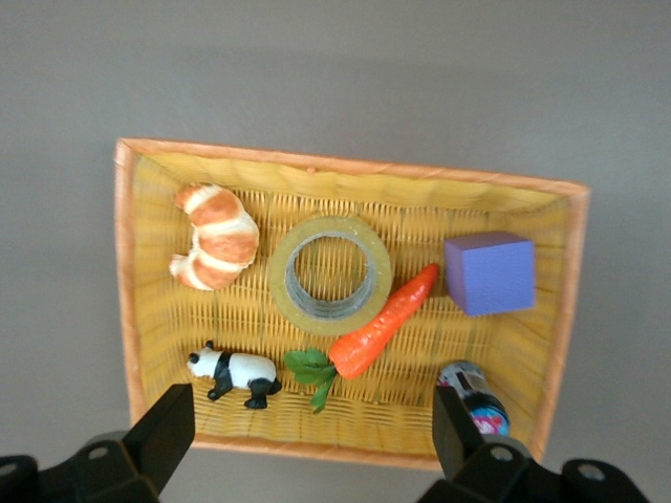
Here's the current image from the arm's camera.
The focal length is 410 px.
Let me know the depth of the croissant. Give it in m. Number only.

0.355

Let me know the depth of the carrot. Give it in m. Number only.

0.393

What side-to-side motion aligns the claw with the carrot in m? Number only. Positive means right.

0.054

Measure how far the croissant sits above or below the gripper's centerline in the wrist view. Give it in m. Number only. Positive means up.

0.061

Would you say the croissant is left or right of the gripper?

left

